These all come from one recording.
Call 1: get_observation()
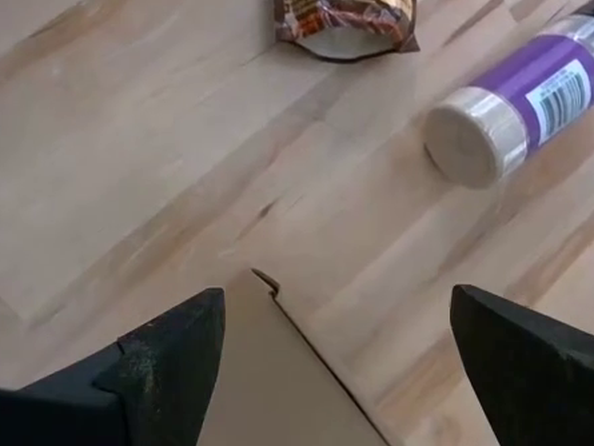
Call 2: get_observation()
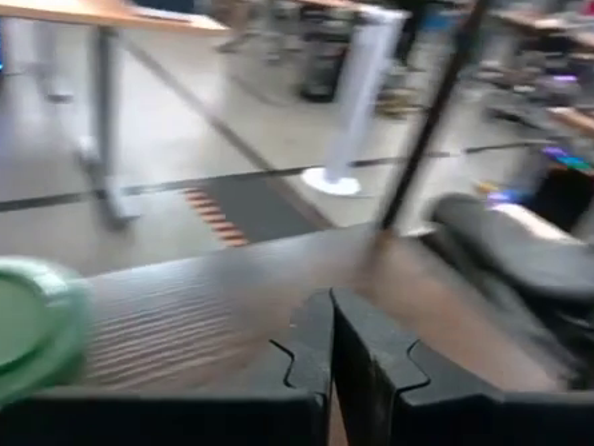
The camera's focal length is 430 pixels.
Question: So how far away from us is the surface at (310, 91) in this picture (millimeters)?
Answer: 3599

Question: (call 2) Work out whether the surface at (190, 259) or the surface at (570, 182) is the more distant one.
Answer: surface at (570, 182)

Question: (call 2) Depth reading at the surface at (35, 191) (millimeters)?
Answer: 1819

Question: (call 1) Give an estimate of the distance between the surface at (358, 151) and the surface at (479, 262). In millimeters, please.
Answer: 96

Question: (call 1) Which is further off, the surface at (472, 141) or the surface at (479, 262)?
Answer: surface at (479, 262)

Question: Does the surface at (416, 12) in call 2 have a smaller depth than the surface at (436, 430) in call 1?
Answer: no

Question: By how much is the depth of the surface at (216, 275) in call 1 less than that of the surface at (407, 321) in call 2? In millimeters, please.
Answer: 88

